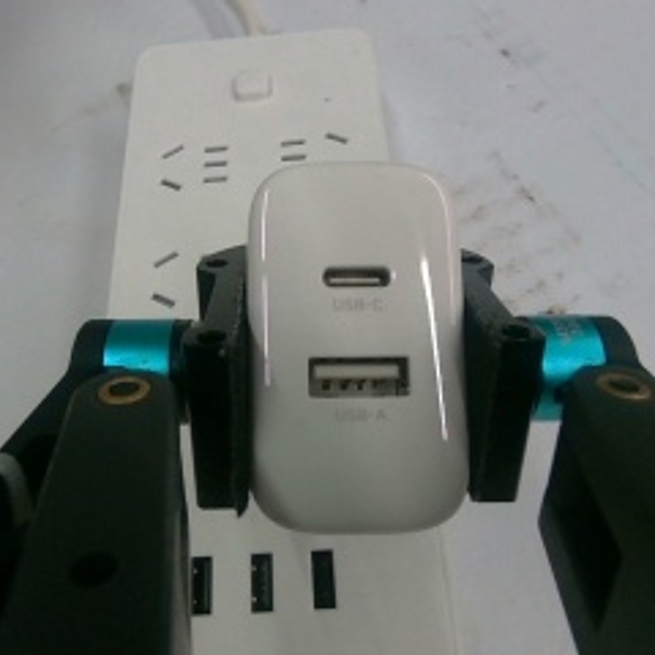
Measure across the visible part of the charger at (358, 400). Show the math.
Real span ≈ 6.1 cm
Edge pixels: (355, 165), (361, 533)
Apparent span = √((361 - 355)² + (533 - 165)²) = 368 px
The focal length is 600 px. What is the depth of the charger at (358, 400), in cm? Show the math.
Depth = focal length · real span / apparent span = 600 · 6.1 / 368 = 9.9 cm
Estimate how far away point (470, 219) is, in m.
0.211
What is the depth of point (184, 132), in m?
0.199
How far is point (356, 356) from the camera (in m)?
0.095
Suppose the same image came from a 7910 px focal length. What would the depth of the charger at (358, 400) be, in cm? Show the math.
Depth = focal length · real span / apparent span = 7910 · 6.1 / 368 = 131.1 cm
